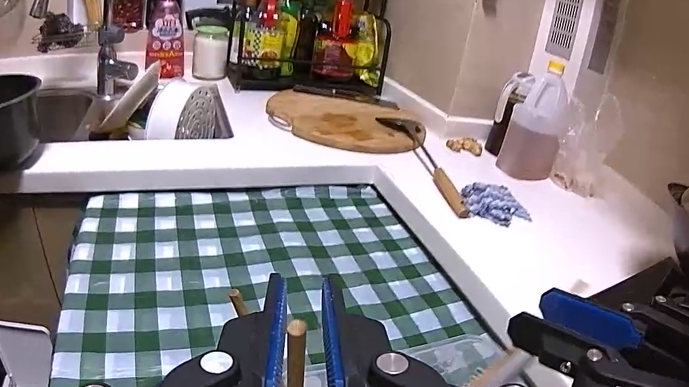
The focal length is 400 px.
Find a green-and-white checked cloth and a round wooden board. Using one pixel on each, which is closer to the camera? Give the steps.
Green-and-white checked cloth: at (157, 262), depth ≈ 47.1 cm
Round wooden board: at (338, 123), depth ≈ 79.4 cm
Comparison: 47.1 < 79.4
Closer: green-and-white checked cloth
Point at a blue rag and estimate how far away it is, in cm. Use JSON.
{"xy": [491, 203], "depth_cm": 57.2}
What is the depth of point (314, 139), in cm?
73.6
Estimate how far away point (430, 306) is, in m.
0.469
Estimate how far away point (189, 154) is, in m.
0.634
